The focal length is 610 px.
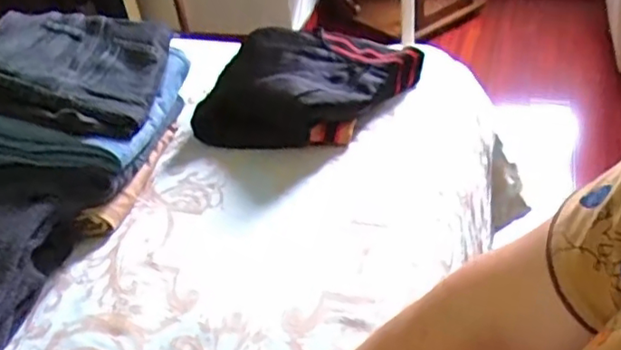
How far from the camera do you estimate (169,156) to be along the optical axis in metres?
0.862

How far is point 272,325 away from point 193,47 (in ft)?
2.102

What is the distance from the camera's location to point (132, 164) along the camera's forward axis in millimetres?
758

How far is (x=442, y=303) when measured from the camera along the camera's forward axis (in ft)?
1.200

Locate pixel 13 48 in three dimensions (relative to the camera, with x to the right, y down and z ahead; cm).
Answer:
(-38.9, -16.5, 79.1)

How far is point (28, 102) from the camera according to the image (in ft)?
2.355

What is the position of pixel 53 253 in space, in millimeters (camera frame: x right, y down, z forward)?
(-302, 92, 713)

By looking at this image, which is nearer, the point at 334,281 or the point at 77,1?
the point at 334,281

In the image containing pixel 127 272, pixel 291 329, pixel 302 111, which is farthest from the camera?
pixel 302 111

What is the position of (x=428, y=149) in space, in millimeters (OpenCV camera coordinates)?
(165, -36, 846)

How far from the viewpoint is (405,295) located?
2.114 feet

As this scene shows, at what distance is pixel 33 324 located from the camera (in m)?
0.648

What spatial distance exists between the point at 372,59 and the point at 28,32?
0.487 m

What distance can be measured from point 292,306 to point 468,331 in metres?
0.303

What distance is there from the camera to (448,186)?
2.653 feet

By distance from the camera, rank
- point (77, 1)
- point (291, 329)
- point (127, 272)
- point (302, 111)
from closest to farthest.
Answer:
point (291, 329)
point (127, 272)
point (302, 111)
point (77, 1)

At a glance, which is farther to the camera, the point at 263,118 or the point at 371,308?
the point at 263,118

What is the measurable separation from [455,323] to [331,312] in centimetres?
27.5

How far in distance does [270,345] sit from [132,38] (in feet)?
1.584

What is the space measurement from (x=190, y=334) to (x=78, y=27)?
477 millimetres

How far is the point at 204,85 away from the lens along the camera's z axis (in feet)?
3.271

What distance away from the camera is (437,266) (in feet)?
2.312

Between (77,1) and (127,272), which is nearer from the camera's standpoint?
(127,272)
